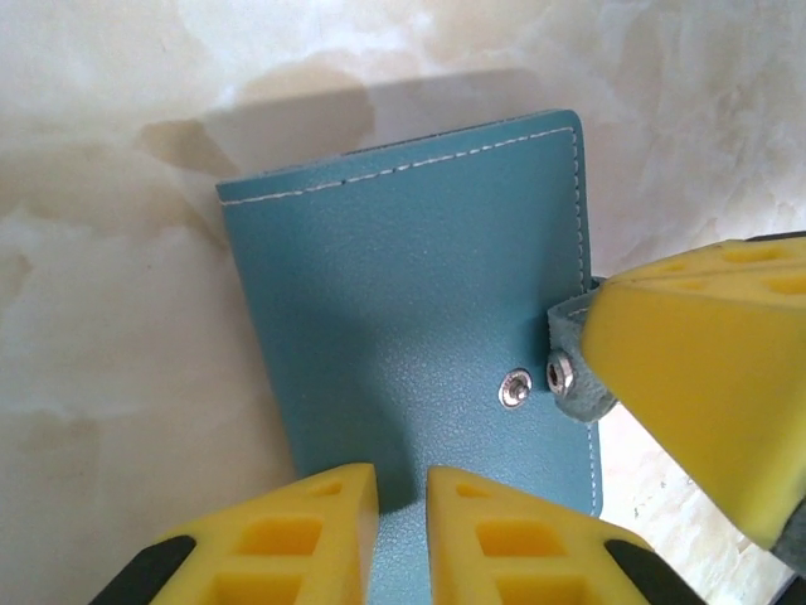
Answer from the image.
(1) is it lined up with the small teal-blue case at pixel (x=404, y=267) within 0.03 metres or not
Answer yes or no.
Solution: No
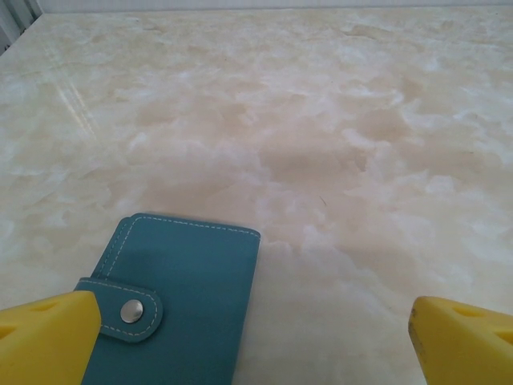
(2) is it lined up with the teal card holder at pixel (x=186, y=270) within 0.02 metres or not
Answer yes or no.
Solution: No
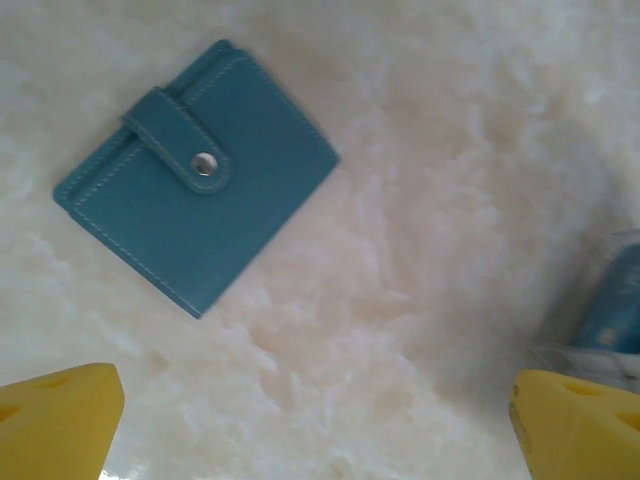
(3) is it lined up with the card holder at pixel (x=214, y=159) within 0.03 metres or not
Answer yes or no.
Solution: No
